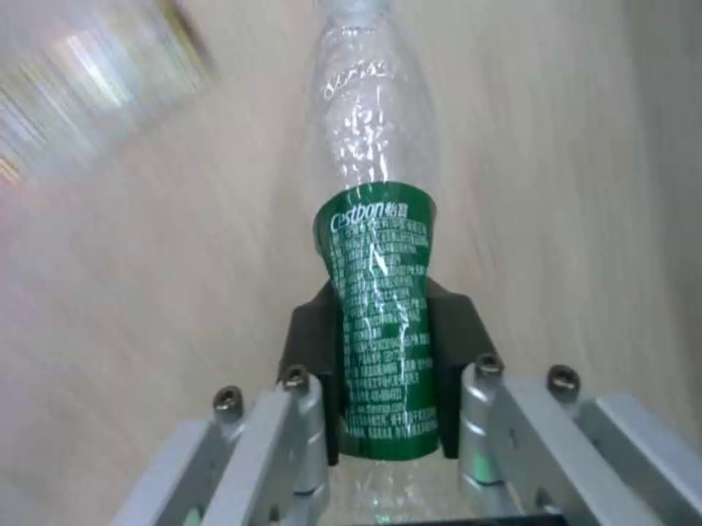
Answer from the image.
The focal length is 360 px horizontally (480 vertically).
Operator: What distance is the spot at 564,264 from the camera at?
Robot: 23.1 cm
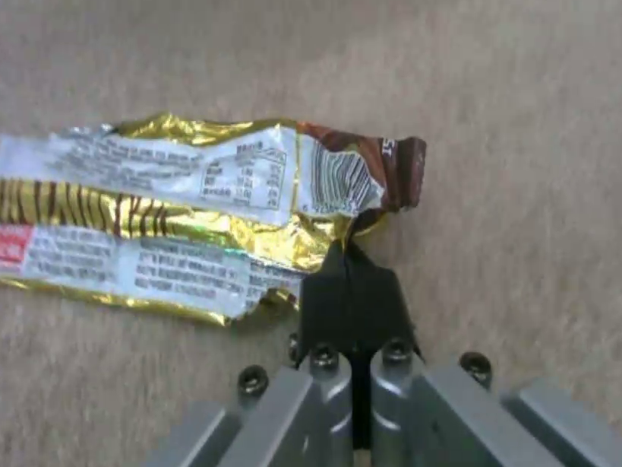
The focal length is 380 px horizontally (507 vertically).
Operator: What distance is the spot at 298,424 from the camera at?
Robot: 7.5 cm
